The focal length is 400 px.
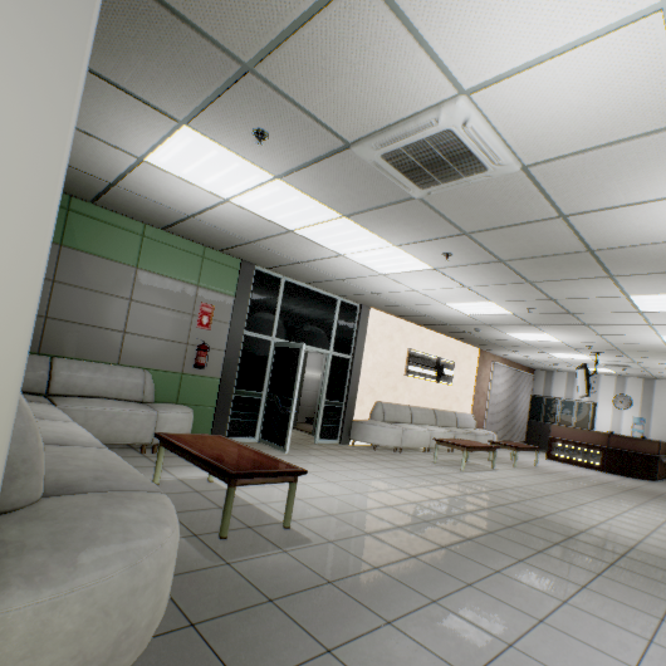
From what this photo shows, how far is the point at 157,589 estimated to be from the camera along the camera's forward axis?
4.97 ft

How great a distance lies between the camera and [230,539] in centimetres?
304

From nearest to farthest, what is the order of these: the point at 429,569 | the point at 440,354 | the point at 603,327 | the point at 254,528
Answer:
1. the point at 429,569
2. the point at 254,528
3. the point at 603,327
4. the point at 440,354

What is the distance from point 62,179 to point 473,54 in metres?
2.30

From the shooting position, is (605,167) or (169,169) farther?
(169,169)

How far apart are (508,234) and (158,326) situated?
5.09 metres

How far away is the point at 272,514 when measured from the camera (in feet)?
12.3

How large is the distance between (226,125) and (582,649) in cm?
443

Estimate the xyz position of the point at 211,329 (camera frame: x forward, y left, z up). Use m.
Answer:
(6.92, 2.12, 0.04)

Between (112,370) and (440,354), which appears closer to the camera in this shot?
(112,370)

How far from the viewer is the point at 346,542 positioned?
3.39 metres

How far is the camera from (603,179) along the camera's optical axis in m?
3.39

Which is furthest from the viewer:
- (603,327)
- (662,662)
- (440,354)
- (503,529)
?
(440,354)

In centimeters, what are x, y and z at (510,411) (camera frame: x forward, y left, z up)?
(1535, -670, -302)

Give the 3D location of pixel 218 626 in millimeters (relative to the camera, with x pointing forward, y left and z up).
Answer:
(1971, 597, -1521)

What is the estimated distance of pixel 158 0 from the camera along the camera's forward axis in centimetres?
234

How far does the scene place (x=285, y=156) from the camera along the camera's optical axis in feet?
12.2

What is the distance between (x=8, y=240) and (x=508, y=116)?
9.74ft

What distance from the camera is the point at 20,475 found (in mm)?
1558

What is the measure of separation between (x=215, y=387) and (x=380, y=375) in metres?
4.50

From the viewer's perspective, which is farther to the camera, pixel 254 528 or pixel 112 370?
pixel 112 370

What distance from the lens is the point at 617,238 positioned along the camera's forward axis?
172 inches

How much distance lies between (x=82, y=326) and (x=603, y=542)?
722 cm
